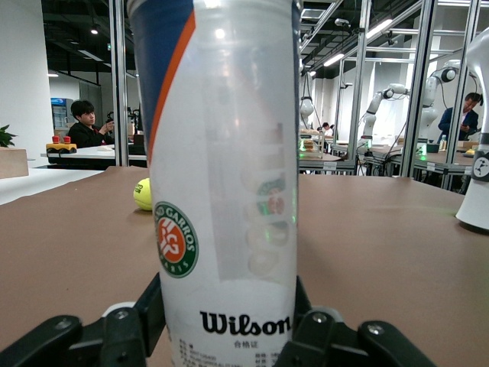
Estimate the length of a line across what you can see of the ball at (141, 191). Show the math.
Real size ≈ 5.9 cm
Endpoints: (140, 180), (143, 210)
Apparent size = √((143 − 140)² + (210 − 180)²) = 30 px
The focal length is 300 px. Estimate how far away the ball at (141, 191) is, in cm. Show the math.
Distance = focal length × real size / apparent size = 300 × 5.9 / 30 = 59.0 cm
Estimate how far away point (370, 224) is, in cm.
57.5
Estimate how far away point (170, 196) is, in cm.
11.4
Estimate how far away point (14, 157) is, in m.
1.005
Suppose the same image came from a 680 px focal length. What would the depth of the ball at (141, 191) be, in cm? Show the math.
Distance = focal length × real size / apparent size = 680 × 5.9 / 30 = 133.7 cm
